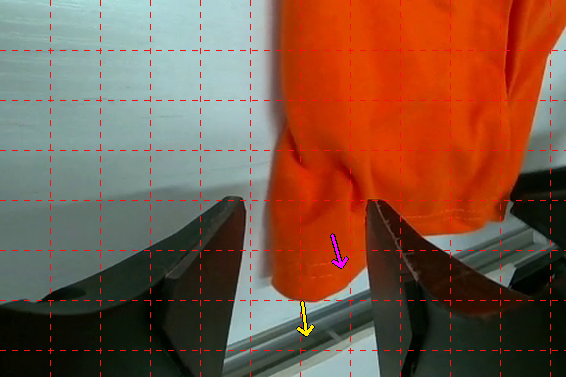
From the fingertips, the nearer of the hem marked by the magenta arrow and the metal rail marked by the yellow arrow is the hem.
